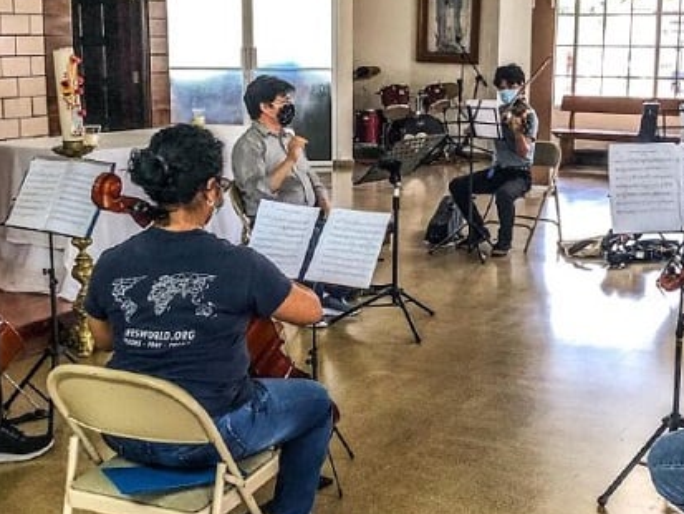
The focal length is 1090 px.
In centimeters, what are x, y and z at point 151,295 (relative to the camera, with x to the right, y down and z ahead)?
(-42, 9, 244)

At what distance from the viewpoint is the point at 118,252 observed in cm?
254

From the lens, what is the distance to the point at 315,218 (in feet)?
11.7

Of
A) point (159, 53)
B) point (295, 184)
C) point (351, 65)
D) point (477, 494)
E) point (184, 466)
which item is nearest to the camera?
point (184, 466)

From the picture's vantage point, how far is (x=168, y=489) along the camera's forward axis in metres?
2.40

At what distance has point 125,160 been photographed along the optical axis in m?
5.26

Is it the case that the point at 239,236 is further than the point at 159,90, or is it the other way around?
the point at 159,90

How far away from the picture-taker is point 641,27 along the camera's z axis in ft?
37.9

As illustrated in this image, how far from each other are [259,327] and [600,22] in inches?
381

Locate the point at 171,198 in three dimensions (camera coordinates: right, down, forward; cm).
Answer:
(-39, -13, 250)

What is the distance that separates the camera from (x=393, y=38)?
1254 centimetres

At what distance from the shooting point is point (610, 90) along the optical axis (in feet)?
39.1

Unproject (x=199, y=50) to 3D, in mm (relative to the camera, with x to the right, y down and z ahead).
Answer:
(-1307, -1895, 10123)

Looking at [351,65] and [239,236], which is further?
[351,65]

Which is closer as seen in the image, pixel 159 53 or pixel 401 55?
pixel 159 53

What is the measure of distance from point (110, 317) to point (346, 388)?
1.99 m

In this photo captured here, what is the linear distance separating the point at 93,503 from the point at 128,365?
1.03 ft

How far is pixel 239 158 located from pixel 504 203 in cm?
248

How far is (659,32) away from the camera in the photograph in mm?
11433

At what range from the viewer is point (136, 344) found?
8.11 ft

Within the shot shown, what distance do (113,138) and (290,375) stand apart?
305 cm

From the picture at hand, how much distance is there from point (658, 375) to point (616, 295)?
1494 mm

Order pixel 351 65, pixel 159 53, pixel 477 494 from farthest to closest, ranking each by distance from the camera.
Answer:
pixel 351 65
pixel 159 53
pixel 477 494
